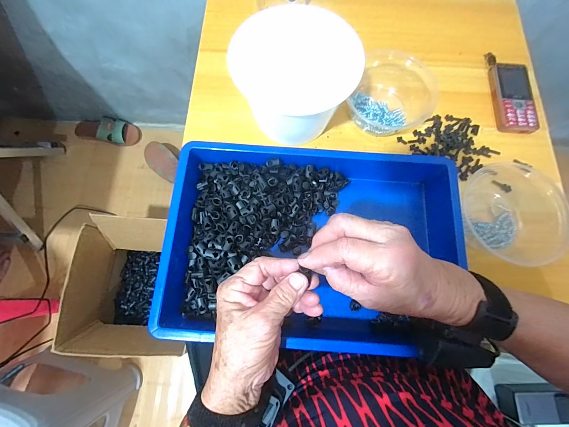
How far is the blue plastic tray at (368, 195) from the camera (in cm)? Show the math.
Edges: (164, 238), (467, 260)
Actual size across the line of sight ≈ 40.8 cm
Size in pixels = √((467 − 164)² + (260 − 238)²) = 304 px
Focal length ≈ 270 px
Depth = focal length × actual size / size in pixels = 270 × 40.8 / 304 = 36.2 cm
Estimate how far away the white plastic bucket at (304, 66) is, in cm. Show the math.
Edges: (293, 3), (293, 146)
Actual size across the line of sight ≈ 21.0 cm
Size in pixels = 146 − 3 = 143 px
Depth = focal length × actual size / size in pixels = 270 × 21.0 / 143 = 39.7 cm
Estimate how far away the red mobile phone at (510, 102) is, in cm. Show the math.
Edges: (506, 63), (519, 133)
Actual size across the line of sight ≈ 11.9 cm
Size in pixels = √((519 − 506)² + (133 − 63)²) = 71 px
Depth = focal length × actual size / size in pixels = 270 × 11.9 / 71 = 45.3 cm
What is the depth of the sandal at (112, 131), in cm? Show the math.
Edges: (76, 124), (141, 137)
Actual size across the line of sight ≈ 23.9 cm
Size in pixels = √((141 − 76)² + (137 − 124)²) = 66 px
Depth = focal length × actual size / size in pixels = 270 × 23.9 / 66 = 97.8 cm
